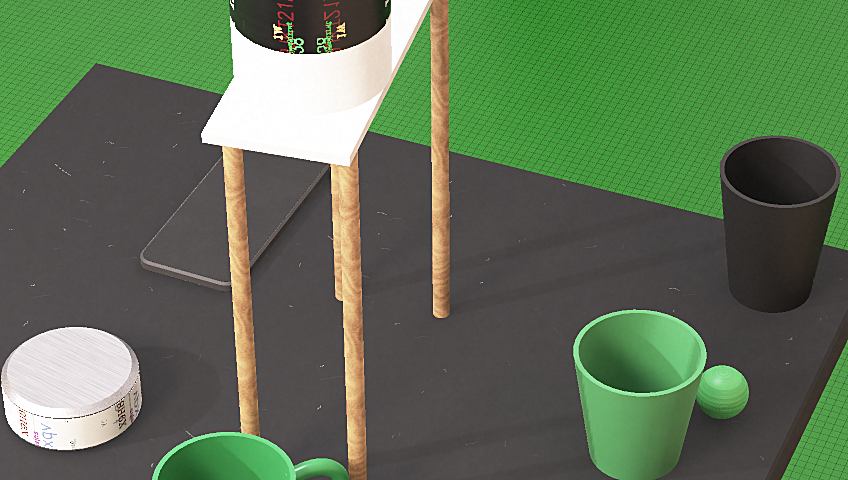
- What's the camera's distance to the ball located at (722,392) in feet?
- 5.6 feet
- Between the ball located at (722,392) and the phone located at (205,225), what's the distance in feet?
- 1.3 feet
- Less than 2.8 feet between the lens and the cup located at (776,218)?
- no
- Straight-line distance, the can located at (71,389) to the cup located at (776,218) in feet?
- 1.5 feet
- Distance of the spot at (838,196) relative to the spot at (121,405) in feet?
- 5.6 feet
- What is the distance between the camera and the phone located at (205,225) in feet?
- 6.1 feet
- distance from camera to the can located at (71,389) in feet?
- 5.5 feet
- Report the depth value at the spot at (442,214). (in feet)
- 5.7 feet
